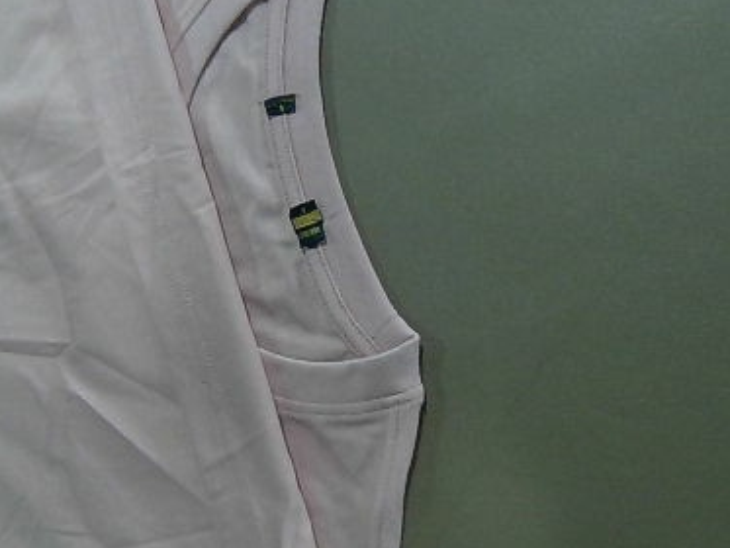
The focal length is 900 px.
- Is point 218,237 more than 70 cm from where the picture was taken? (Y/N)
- N
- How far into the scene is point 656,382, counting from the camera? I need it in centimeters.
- Depth: 30.7 cm.
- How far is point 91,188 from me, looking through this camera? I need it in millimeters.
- Depth: 392 mm.
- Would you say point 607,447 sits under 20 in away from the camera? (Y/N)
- Y
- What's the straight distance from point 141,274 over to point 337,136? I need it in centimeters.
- It's about 10.1 cm.
